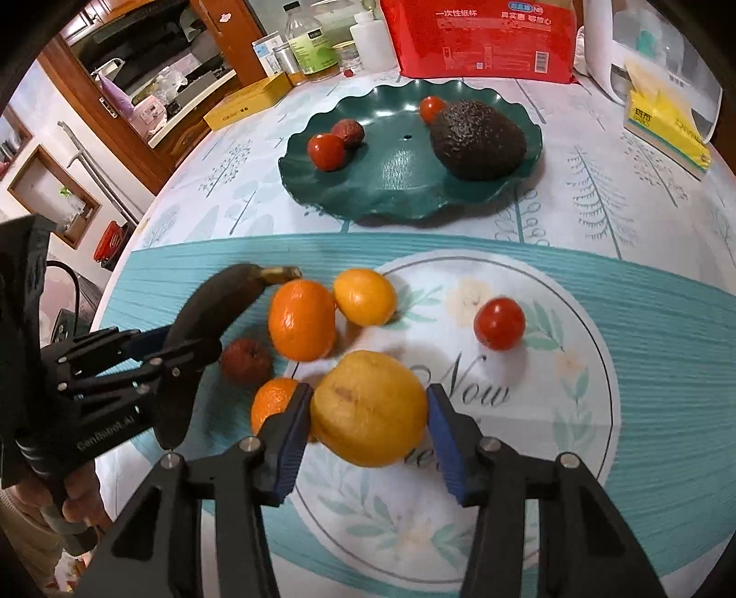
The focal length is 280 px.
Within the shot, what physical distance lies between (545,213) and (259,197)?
0.874 feet

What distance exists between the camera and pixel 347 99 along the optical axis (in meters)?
0.26

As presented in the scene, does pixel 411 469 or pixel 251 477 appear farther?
pixel 411 469

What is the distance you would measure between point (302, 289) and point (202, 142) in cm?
58.7

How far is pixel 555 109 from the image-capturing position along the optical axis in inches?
8.47

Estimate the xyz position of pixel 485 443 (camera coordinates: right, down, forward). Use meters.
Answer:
(0.036, 0.040, 0.077)

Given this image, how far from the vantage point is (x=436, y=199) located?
7.10 inches

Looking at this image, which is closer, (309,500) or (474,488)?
(474,488)

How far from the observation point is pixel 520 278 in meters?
0.15

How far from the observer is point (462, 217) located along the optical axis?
182 millimetres

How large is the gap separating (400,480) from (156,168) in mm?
1380

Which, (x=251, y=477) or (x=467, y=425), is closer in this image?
(x=251, y=477)

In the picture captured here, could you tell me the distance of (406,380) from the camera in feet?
0.36

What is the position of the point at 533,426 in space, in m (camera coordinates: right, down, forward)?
(0.085, 0.057, 0.120)

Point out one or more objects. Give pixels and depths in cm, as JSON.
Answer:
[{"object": "red cherry tomato", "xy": [499, 323], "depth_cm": 12.6}, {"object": "white floral-print plate", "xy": [593, 331], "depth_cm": 12.7}, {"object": "wrinkled dark-red date-like fruit", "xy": [246, 361], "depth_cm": 15.2}, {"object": "large yellow-orange citrus fruit", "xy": [370, 407], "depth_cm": 10.1}, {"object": "banana stem", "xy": [280, 274], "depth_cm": 16.3}]

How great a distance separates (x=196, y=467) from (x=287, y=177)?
227 mm

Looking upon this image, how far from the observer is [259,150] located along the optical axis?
0.32m

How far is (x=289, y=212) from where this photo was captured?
0.765ft
